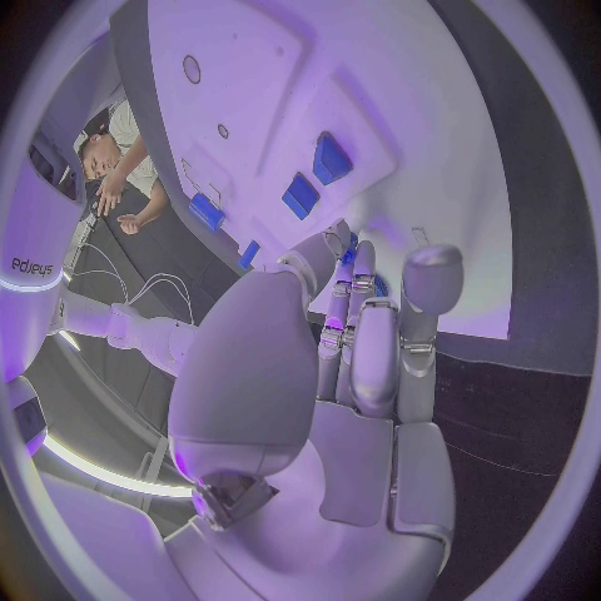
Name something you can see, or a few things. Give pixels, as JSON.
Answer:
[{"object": "board", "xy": [415, 114]}]

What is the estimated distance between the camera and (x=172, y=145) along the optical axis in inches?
7.06

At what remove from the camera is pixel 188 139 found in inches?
5.84

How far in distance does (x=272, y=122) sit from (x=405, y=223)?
4.18 inches

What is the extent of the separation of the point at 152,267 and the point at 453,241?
159.4cm

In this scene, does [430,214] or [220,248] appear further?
[220,248]

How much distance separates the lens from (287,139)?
9.7 cm

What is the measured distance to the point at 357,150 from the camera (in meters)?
0.077

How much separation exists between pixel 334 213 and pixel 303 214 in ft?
0.100

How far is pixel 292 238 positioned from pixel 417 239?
0.462 feet

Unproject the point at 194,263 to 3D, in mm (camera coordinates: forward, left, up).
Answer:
(1234, 909, 259)

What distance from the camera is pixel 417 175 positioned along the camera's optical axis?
7.2 centimetres

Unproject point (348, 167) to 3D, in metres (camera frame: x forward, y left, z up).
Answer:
(0.086, -0.026, 0.063)

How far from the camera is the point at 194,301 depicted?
1120 millimetres

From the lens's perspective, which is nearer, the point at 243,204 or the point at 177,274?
the point at 243,204

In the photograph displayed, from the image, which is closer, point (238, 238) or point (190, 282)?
point (238, 238)

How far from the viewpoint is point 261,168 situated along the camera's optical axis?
0.436ft

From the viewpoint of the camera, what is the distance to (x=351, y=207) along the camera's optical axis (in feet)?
0.394
